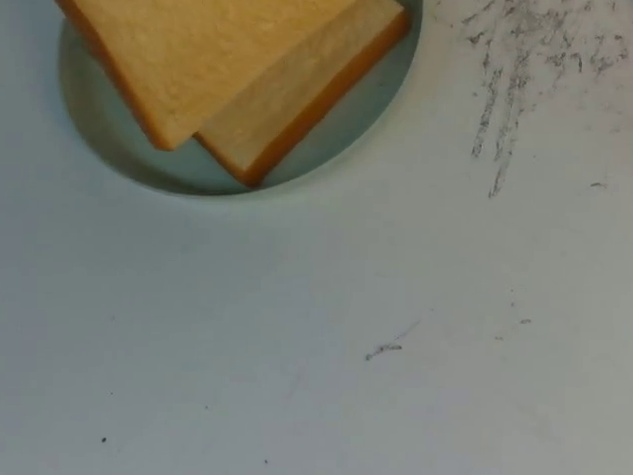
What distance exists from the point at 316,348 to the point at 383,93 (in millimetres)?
128

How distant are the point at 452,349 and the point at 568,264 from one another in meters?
0.064

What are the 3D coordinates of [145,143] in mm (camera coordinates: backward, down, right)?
(-472, -47, -85)

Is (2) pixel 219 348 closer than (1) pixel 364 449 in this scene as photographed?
No

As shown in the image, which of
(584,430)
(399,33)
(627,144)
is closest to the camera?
(584,430)

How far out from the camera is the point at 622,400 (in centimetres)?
36.1

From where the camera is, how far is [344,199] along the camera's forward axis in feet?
1.421

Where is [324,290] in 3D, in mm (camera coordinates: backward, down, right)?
(-417, 24, 4)

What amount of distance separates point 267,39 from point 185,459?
0.631ft

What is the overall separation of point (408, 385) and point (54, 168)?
219 millimetres

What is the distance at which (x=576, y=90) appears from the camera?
422 millimetres

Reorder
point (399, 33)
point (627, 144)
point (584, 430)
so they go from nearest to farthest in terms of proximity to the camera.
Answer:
point (584, 430), point (627, 144), point (399, 33)

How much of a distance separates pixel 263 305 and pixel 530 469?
0.468 feet

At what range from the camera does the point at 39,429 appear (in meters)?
0.430

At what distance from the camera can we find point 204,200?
1.432ft

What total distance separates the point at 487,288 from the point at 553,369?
0.154ft

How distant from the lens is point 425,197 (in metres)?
0.422

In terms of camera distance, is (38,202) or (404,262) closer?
(404,262)

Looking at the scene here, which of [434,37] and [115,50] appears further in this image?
[434,37]

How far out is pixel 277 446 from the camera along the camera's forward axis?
15.55 inches

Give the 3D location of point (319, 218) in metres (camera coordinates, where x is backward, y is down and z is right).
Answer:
(-0.433, -0.009, 0.002)

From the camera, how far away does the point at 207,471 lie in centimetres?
39.9

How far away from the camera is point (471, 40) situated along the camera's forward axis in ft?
1.473
